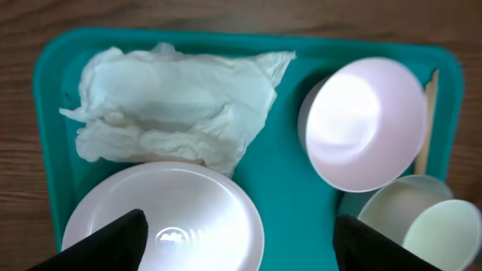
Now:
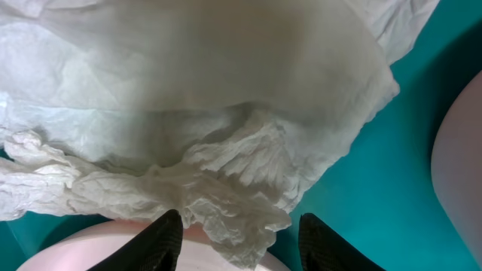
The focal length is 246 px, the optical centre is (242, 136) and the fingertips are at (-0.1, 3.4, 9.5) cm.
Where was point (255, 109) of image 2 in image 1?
[224, 105]
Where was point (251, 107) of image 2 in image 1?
[222, 104]
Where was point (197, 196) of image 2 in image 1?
[200, 142]
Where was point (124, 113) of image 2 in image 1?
[165, 104]
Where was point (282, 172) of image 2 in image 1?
[236, 137]
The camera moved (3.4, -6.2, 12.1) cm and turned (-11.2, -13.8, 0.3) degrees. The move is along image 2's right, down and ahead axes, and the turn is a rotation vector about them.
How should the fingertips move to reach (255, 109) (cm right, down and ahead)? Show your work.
Match in image 1: (224, 105)
Lens distortion: small
With the camera's turn undone = (224, 105) rotated by (11.2, 13.8, -0.3) degrees = (284, 53)
Shift in y = 53 − 109 = -56 px
Pixels from centre = 53 − 136 = -83 px
Depth = (focal length × move down − pixels from centre × move ahead) / shift = (246 × (-6.2) − (-83) × 12.1) / (-56) = (-1525.2 − (-1004.3)) / (-56) = -520.9 / (-56) = 9.3 cm
Right of the camera = (x − centre x) × depth / focal length = (255 − 242) × 9.3 / 246 = 0.5 cm
Down from the camera = (y − centre y) × depth / focal length = (109 − 136) × 9.3 / 246 = -1.0 cm
From the fingertips = (right, down, depth) − fingertips = (0.5, -1.0, 9.3) − (-0.1, 3.4, 9.5) = (0.6, -4.4, -0.2) cm
Would the fingertips close on that exact spot? no
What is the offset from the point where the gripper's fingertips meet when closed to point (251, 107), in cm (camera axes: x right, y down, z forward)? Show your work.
Match in image 1: (222, 104)
Lens distortion: small
With the camera's turn undone = (222, 104) rotated by (11.2, 13.8, -0.3) degrees = (282, 52)
Shift in y = 52 − 107 = -55 px
Pixels from centre = 52 − 136 = -84 px
Depth = (focal length × move down − pixels from centre × move ahead) / shift = (246 × (-6.2) − (-84) × 12.1) / (-55) = (-1525.2 − (-1016.4)) / (-55) = -508.8 / (-55) = 9.3 cm
Right of the camera = (x − centre x) × depth / focal length = (251 − 242) × 9.3 / 246 = 0.3 cm
Down from the camera = (y − centre y) × depth / focal length = (107 − 136) × 9.3 / 246 = -1.1 cm
From the fingertips = (right, down, depth) − fingertips = (0.3, -1.1, 9.3) − (-0.1, 3.4, 9.5) = (0.4, -4.5, -0.2) cm
Would the fingertips close on that exact spot? no
